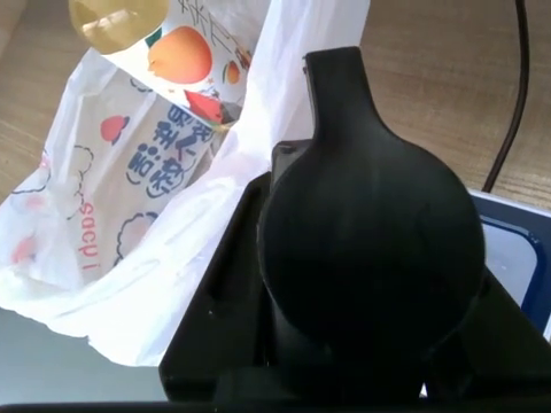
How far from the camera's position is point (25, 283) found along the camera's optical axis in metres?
0.278

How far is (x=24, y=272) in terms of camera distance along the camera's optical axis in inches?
11.45

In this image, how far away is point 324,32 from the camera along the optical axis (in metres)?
0.279

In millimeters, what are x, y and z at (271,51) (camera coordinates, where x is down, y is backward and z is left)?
(-108, -259, 2)

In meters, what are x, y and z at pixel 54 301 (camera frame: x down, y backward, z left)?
(0.066, -0.269, 0.153)

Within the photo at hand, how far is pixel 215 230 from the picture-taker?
0.884 ft

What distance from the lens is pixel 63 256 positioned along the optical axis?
1.078ft

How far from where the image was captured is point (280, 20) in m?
0.257

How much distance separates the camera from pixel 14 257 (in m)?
0.300

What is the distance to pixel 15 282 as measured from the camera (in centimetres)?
27.7

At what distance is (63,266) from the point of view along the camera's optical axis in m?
0.326
